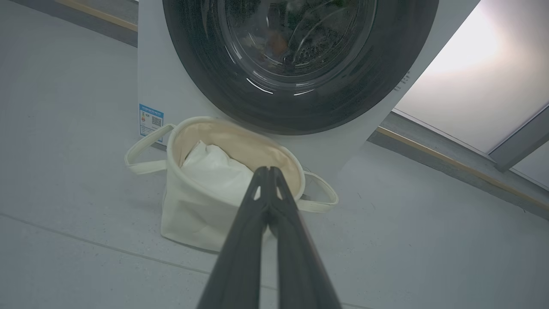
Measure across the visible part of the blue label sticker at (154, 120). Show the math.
Real size ≈ 7.3 cm
Edge pixels: (139, 120), (163, 121)
Size in the image = √((163 - 139)² + (121 - 120)²) = 24 px
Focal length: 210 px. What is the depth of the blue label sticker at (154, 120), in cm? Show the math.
Depth = focal length · real size / size in the image = 210 · 7.3 / 24 = 63.9 cm
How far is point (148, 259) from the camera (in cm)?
45.3
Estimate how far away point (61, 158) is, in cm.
54.5
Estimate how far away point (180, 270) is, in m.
0.460
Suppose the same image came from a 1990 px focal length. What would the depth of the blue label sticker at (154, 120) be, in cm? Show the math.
Depth = focal length · real size / size in the image = 1990 · 7.3 / 24 = 605.3 cm
